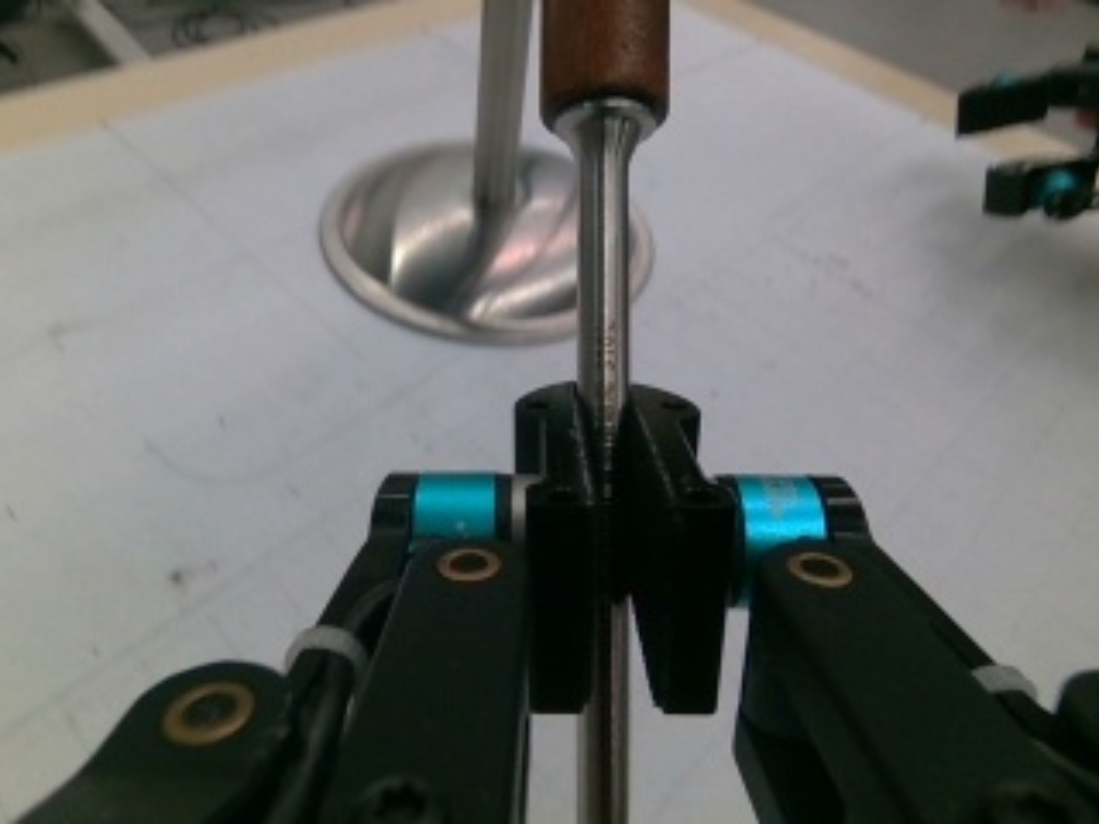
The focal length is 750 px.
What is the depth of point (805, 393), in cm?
29.4
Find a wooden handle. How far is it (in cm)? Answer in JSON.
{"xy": [606, 36], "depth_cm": 10.3}
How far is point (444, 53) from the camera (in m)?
0.452
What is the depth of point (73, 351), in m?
0.265
